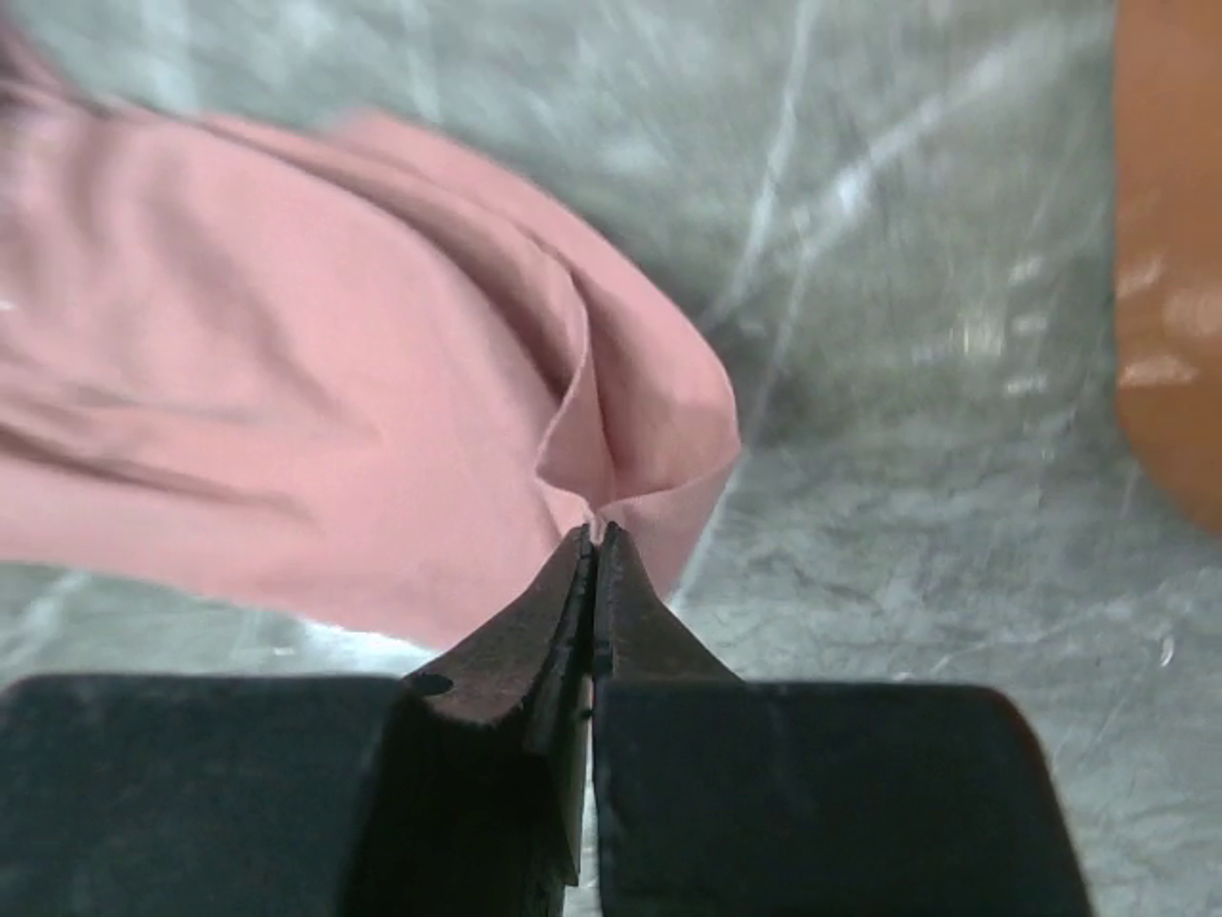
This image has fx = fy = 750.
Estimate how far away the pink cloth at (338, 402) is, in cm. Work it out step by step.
Actual size ≈ 19.2 cm
Edges: (295, 612), (397, 121)
Size in pixels = sqrt((397 - 295)^2 + (612 - 121)^2) = 501 px
Depth = focal length * actual size / size in pixels = 750 * 19.2 / 501 = 28.7 cm
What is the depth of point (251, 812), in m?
0.030
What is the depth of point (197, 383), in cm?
27.9
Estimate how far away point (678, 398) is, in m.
0.248
